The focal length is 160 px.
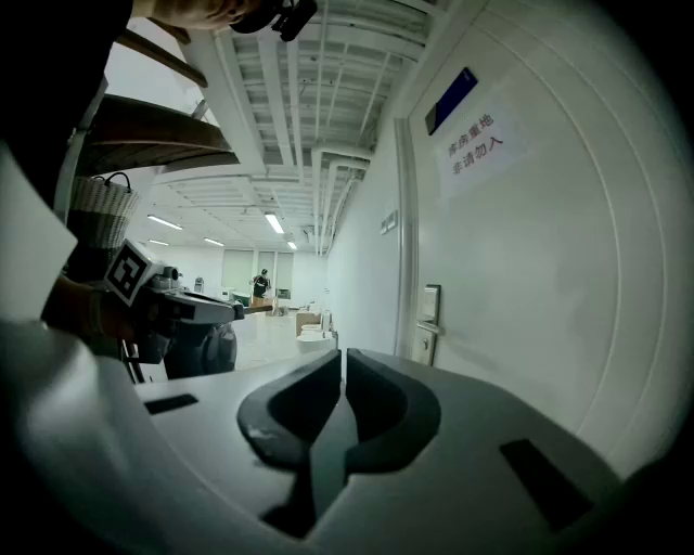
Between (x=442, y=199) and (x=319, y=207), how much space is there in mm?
2238

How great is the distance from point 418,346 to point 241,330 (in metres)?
3.88

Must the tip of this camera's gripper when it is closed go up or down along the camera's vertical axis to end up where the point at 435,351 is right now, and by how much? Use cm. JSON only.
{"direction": "down", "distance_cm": 21.2}

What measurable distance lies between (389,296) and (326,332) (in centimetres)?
229.9

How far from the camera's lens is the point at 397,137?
2.393ft

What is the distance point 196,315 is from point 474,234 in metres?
0.58

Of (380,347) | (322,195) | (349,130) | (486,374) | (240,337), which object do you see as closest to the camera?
(486,374)

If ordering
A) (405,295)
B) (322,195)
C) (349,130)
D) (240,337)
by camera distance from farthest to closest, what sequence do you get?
(240,337) → (322,195) → (349,130) → (405,295)

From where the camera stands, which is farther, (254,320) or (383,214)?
(254,320)

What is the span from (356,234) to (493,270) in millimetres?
1518

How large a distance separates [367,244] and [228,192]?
2565 millimetres

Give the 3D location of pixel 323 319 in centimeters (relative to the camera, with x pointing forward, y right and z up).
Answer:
(332.7, -46.7, -101.4)

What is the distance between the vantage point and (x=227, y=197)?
7.853 feet

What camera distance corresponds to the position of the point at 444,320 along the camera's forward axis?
45.1 centimetres

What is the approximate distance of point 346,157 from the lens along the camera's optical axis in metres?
1.36

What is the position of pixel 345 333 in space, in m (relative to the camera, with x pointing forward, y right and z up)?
(2.016, -0.010, -0.800)

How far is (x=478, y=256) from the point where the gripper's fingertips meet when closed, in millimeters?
420

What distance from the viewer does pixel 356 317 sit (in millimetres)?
1529

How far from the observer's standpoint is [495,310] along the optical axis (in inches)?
11.32

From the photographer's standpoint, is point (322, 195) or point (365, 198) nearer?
point (365, 198)

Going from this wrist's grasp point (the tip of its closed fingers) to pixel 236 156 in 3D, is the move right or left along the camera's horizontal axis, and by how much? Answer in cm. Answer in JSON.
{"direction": "left", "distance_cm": 110.3}

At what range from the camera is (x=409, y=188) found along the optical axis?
2.201ft

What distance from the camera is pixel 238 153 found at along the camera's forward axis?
1.25 metres

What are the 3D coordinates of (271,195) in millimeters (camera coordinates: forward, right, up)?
(2571, -1291, 1301)

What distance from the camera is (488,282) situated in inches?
12.31

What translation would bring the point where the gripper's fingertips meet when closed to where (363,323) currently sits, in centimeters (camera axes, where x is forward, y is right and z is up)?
(115.0, 14.6, -36.5)

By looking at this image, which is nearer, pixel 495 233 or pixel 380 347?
pixel 495 233
